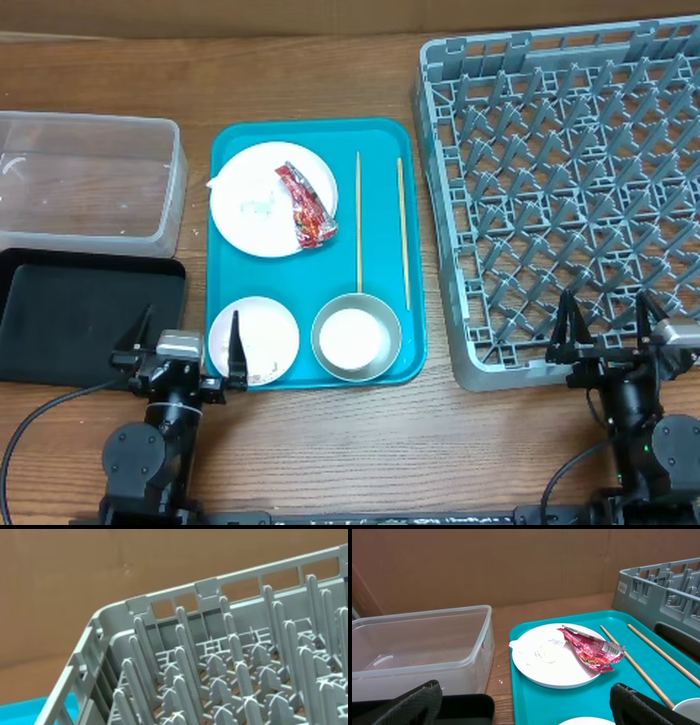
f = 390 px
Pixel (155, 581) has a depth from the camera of 59.7 cm.
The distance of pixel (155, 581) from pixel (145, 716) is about 25.9 cm.
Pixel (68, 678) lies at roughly 36.0 cm from the camera.
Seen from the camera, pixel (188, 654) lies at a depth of 47.3 cm.
